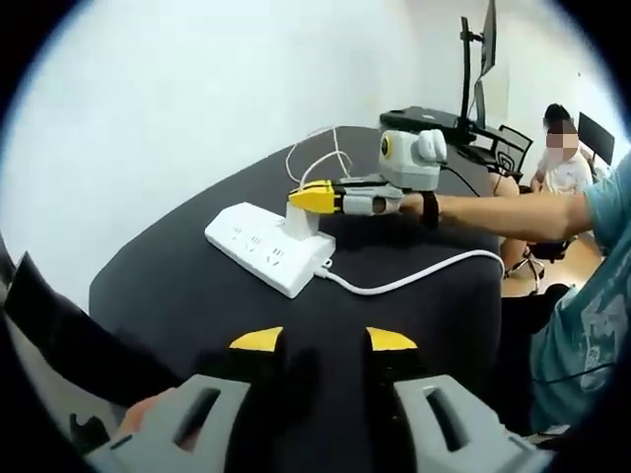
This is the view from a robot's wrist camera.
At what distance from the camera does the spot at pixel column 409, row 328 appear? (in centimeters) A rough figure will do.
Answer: 20 centimeters
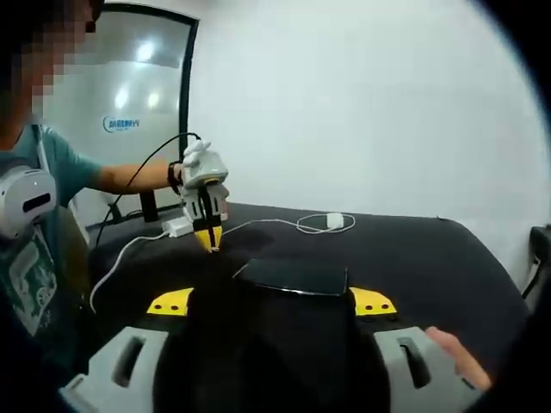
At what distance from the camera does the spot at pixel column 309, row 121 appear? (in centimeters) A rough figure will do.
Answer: 61 centimeters
